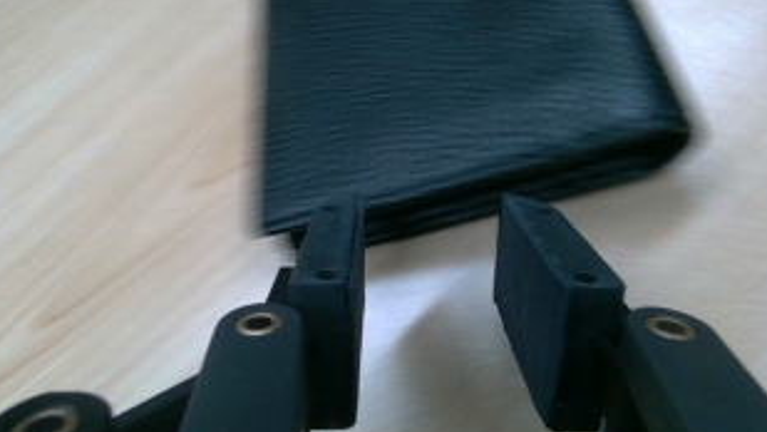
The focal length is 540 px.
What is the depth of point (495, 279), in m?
0.110
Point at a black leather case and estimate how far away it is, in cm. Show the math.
Position in the image: (470, 83)
Endpoints: (266, 75), (663, 75)
Apparent size = 663 - 266 = 397 px
Physical size: about 10.6 cm
Distance = focal length * physical size / apparent size = 540 * 10.6 / 397 = 14.4 cm
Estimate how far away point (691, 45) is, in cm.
12.9
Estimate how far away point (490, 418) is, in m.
0.106
